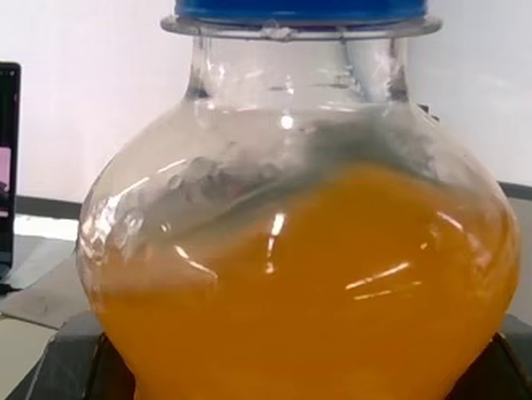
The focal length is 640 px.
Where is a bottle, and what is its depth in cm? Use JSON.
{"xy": [297, 255], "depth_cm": 6.8}
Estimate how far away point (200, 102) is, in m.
0.077
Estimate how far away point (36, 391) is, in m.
0.072
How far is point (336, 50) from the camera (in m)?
0.068
